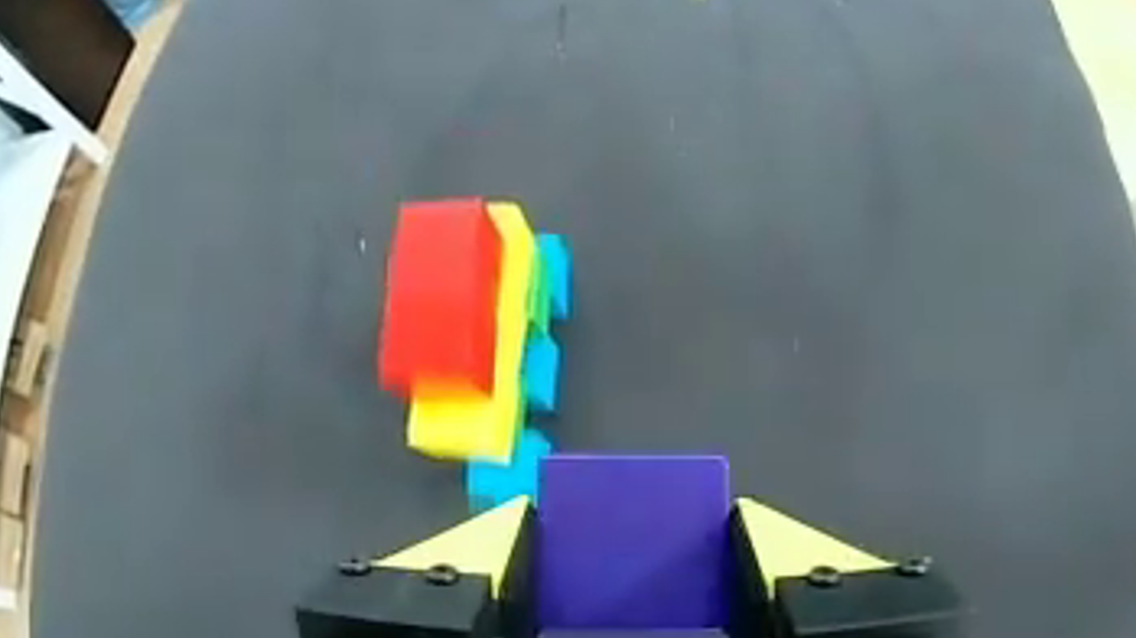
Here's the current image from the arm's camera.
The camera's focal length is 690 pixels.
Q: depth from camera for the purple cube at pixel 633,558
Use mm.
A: 100 millimetres.
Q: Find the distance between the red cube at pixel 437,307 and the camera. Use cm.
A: 21.3 centimetres.
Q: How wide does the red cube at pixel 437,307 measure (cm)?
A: 3.7 centimetres.
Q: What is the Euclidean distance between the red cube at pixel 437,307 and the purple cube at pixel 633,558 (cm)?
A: 13.2 centimetres.
